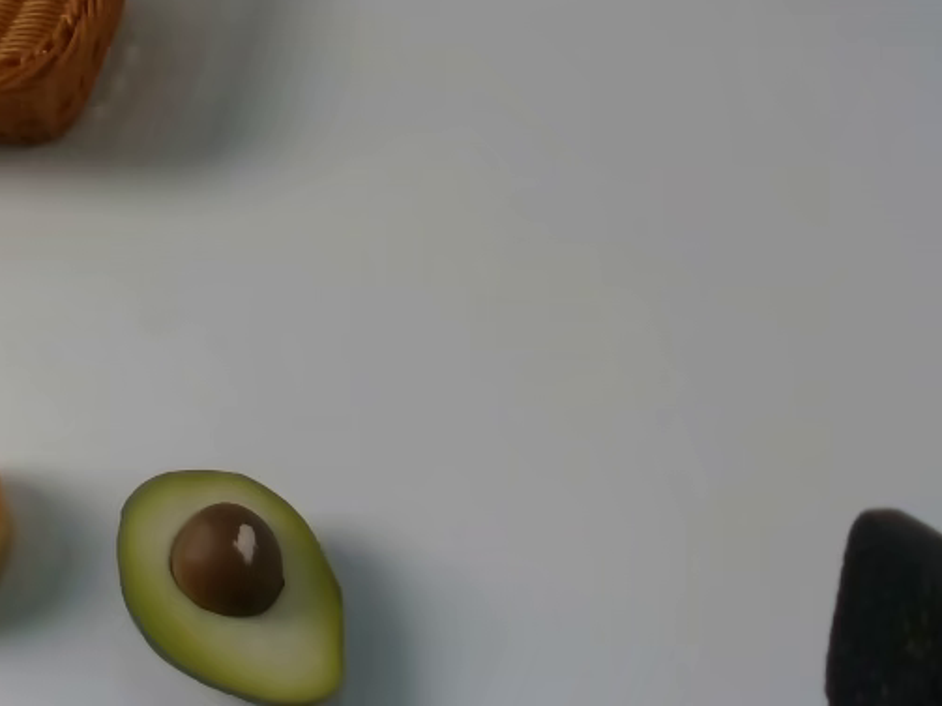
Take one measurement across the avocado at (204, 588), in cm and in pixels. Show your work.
Physical span ~ 6.8 cm
Endpoints: (122, 588), (338, 588)
Span in pixels = 338 - 122 = 216 px
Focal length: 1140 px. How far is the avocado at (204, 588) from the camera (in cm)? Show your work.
Distance = focal length * physical span / span in pixels = 1140 * 6.8 / 216 = 35.9 cm
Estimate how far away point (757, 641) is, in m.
0.385
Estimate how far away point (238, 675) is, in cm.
34.9
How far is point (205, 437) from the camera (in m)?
0.444
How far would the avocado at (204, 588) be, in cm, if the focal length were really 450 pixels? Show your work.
Distance = focal length * physical span / span in pixels = 450 * 6.8 / 216 = 14.2 cm
